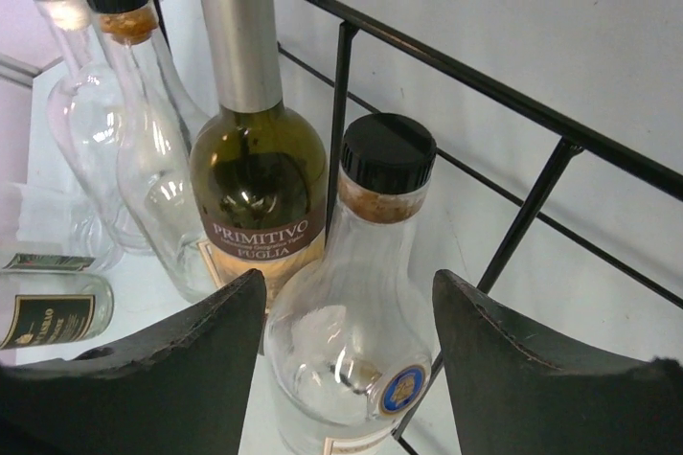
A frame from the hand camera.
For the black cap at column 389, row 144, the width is 27 mm.
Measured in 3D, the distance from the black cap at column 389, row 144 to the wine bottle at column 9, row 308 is 462 mm.
